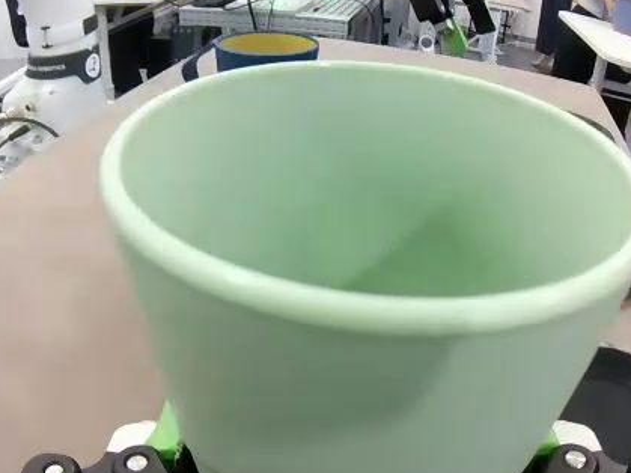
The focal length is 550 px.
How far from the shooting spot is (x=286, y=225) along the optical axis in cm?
12.8

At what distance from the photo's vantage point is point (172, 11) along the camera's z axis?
2150 mm

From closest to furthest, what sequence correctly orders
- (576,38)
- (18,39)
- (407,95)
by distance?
1. (407,95)
2. (576,38)
3. (18,39)

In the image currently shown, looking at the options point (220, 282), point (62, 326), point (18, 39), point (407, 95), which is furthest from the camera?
point (18, 39)

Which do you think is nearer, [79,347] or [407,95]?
[407,95]

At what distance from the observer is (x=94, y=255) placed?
371 mm

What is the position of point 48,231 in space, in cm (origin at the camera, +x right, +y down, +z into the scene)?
(-20.9, -0.4, 39.3)

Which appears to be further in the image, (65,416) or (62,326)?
(62,326)

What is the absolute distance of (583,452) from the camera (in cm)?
9.0

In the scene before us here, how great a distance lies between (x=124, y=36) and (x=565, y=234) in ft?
7.445

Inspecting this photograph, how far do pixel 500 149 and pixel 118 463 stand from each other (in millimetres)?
99

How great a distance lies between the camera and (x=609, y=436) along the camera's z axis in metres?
0.247

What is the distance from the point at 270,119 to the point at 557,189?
0.199ft

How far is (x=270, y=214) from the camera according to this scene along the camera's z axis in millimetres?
124

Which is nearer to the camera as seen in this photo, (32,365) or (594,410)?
(594,410)

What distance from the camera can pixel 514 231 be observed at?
0.111 metres

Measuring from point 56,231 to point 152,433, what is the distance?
0.336m

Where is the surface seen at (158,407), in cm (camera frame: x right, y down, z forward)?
(-8.2, 8.8, 26.6)

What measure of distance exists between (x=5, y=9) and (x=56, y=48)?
2575 mm

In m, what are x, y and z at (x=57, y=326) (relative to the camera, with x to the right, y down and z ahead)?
(-0.161, 0.055, 0.311)

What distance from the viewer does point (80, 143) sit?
1.696 feet

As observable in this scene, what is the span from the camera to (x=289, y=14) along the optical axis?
1.628 metres

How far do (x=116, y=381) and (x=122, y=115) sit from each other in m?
0.379
